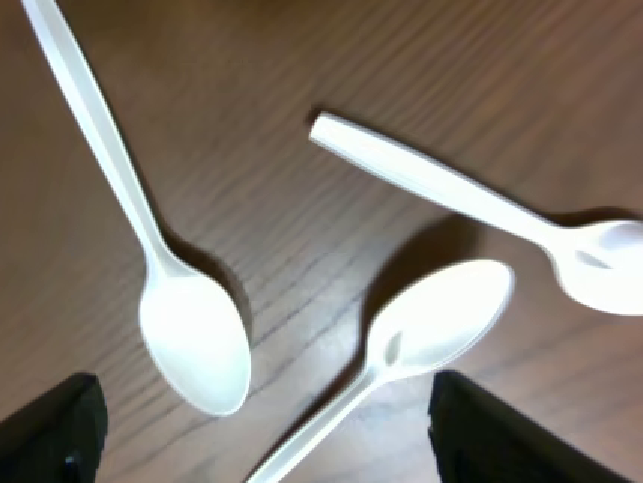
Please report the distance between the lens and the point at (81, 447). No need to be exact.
8 centimeters
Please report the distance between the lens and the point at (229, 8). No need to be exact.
15 centimeters
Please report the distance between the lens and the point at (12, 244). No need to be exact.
16 centimeters
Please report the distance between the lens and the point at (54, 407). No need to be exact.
7 centimeters
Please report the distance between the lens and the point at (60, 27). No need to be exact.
14 centimeters
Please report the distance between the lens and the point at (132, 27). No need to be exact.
14 centimeters
